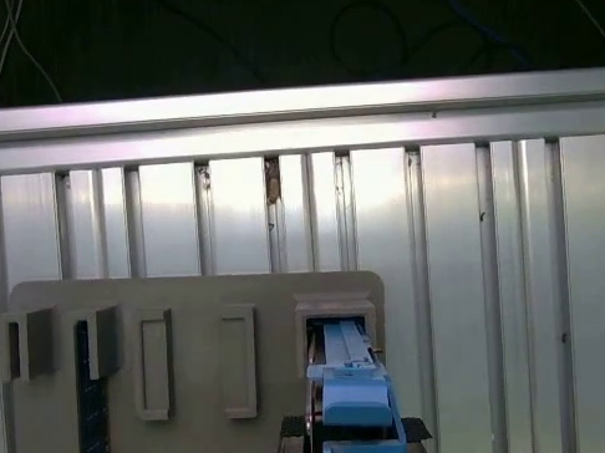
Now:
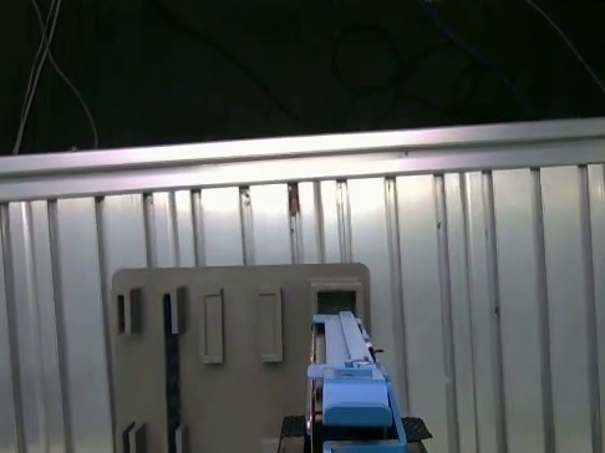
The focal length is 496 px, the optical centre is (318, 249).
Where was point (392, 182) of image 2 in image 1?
[415, 154]
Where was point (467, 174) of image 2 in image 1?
[523, 143]
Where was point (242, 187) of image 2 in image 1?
[198, 163]
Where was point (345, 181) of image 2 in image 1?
[347, 153]
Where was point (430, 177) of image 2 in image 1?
[470, 147]
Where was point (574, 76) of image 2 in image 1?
[599, 57]
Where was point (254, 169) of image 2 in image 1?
[216, 138]
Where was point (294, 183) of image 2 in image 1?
[273, 157]
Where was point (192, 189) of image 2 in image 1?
[126, 166]
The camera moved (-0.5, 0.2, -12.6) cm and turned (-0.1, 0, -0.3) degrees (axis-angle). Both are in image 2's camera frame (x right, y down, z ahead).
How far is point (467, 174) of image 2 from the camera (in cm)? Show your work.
Match in image 1: (523, 143)
Lens distortion: small
Corrected for the turn = (523, 143) rotated by (0.1, 0, 0.3) degrees = (524, 143)
Parallax in x = 524 - 467 = 57 px
Pixels from centre = 524 - 318 = 206 px
Depth = (focal length * move right - pixels from centre * move ahead) / parallax = (496 * (-0.5) - 206 * (-12.6)) / 57 = (-248 - (-2595.6)) / 57 = 2347.6 / 57 = 41.2 cm
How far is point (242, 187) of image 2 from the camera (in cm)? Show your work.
Match in image 1: (198, 163)
Lens distortion: small
Corrected for the turn = (198, 163) rotated by (0.1, 0, 0.3) degrees = (198, 161)
Parallax in x = 198 - 242 = -44 px
Pixels from centre = 198 - 318 = -120 px
Depth = (focal length * move right - pixels from centre * move ahead) / parallax = (496 * (-0.5) - (-120) * (-12.6)) / (-44) = (-248 - 1512) / (-44) = -1760 / (-44) = 40.0 cm
